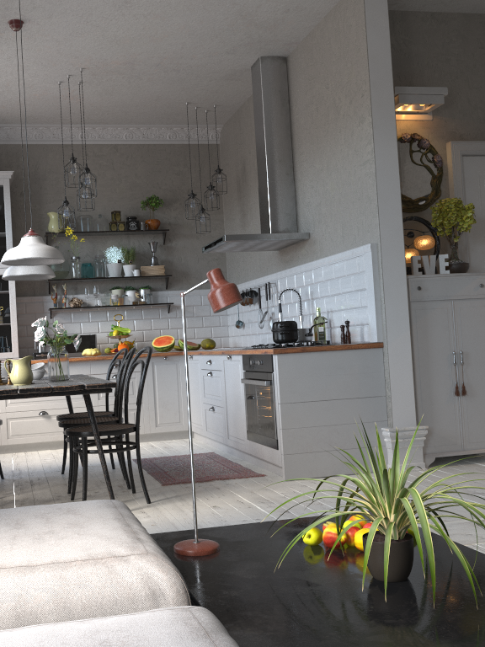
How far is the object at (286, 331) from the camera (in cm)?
508.5
